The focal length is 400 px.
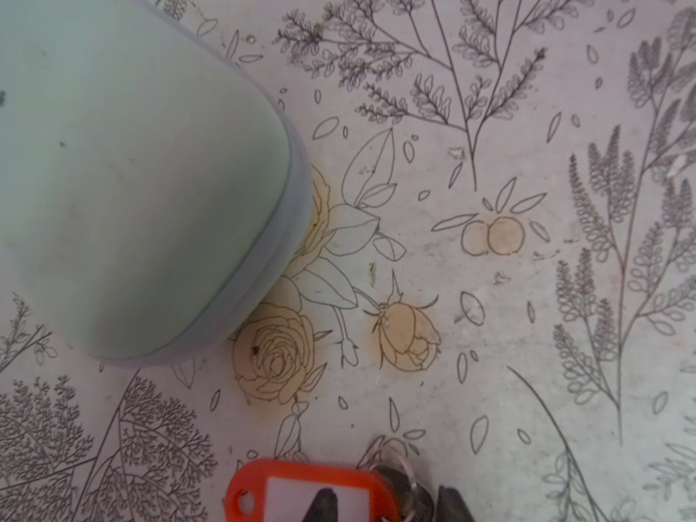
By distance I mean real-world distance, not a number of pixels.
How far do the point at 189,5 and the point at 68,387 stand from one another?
0.436 ft

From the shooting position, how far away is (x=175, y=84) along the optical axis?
93mm

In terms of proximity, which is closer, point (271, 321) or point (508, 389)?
point (508, 389)

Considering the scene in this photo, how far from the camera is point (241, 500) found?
11.5cm

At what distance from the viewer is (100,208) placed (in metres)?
0.089

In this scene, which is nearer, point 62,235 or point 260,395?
point 62,235

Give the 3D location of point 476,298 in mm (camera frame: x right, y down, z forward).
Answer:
(36, 10, 109)

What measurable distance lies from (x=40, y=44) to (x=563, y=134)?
5.25 inches

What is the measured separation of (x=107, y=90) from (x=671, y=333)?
0.143 meters

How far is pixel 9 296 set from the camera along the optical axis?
0.155 meters

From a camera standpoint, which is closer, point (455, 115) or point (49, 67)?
point (49, 67)

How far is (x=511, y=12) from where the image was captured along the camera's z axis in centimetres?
12.5

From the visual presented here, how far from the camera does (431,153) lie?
4.82 inches

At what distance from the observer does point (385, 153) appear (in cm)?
12.6

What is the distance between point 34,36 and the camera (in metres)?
0.105

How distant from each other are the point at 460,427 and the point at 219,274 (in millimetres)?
70

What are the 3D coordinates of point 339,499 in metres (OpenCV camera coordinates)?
(-0.002, 0.059, 0.105)

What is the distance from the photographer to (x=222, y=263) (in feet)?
0.300

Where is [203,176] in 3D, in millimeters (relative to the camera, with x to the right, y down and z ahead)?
(-29, -16, 88)

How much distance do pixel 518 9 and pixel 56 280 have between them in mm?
141
